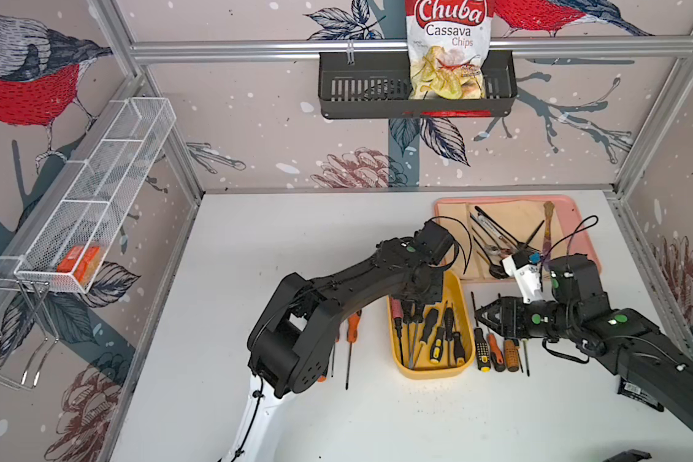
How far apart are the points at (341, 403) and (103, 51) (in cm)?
85.1
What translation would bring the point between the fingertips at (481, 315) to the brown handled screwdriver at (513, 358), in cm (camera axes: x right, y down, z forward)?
8.2, 10.4, 8.7
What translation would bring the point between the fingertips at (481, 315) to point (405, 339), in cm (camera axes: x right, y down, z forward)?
-13.5, 7.5, 12.5
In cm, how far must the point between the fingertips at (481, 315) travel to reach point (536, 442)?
26.1
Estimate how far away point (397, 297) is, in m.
0.888
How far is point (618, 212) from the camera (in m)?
1.205
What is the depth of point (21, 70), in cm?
71.1
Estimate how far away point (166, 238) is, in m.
1.148
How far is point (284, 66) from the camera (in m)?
1.017
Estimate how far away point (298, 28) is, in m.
0.943
